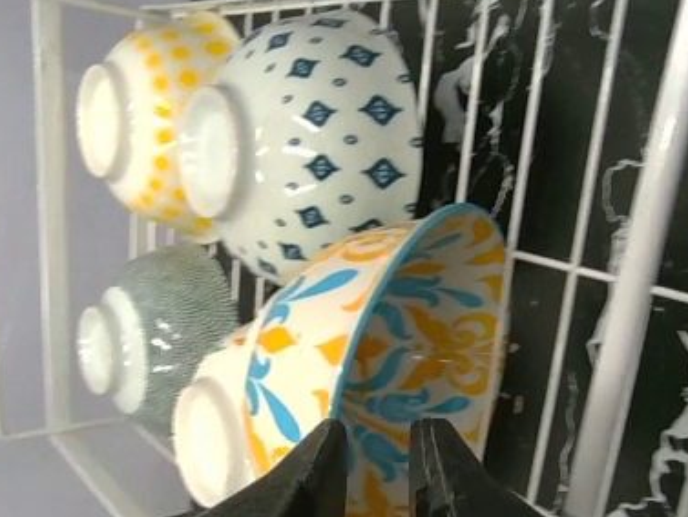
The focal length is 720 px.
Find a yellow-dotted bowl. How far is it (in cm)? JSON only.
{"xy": [134, 94], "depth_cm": 33.4}
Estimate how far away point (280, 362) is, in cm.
17.9
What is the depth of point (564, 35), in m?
0.27
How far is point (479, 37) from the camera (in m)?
0.29
